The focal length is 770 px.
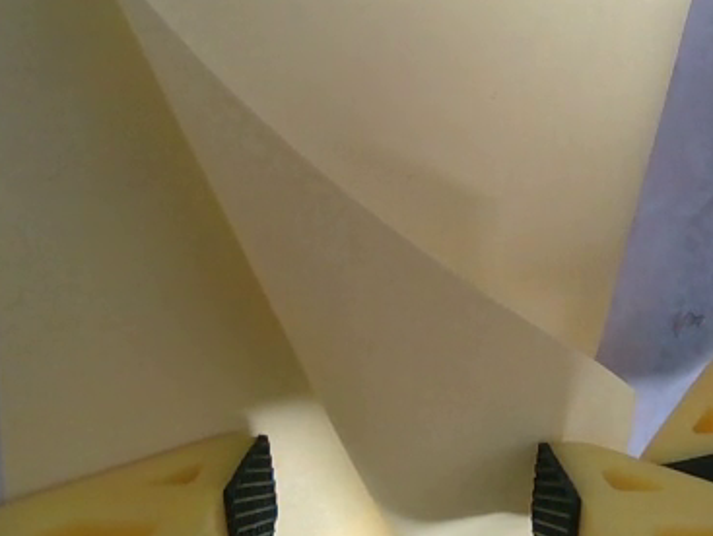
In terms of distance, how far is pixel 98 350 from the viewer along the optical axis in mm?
78

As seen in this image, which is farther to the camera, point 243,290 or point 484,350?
point 484,350

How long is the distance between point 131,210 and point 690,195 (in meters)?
0.119

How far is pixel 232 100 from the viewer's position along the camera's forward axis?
0.077 meters

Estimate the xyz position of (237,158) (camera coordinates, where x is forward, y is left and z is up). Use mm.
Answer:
(79, 12, 11)

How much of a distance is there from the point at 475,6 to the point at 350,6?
20 millimetres

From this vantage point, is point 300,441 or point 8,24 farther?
point 300,441

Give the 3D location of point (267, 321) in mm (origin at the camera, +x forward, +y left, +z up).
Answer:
(90, 10, -6)

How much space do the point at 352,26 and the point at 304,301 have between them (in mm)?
32

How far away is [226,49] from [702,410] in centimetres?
9.1

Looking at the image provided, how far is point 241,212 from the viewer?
3.24 inches

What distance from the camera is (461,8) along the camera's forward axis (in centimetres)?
9.2

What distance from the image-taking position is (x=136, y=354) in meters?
0.081

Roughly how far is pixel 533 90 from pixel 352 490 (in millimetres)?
62

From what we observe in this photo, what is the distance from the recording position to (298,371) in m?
0.096

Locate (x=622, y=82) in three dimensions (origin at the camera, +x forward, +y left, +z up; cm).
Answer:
(12.1, -4.4, 3.0)

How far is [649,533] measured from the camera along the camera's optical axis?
69 millimetres

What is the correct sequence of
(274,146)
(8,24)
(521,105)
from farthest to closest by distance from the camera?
(521,105) > (274,146) > (8,24)

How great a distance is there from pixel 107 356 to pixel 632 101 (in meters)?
0.092

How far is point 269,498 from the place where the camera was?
0.099 meters

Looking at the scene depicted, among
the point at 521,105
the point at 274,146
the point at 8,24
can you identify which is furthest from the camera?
the point at 521,105

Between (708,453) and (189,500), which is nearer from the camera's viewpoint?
(189,500)

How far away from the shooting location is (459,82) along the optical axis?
9.7 cm
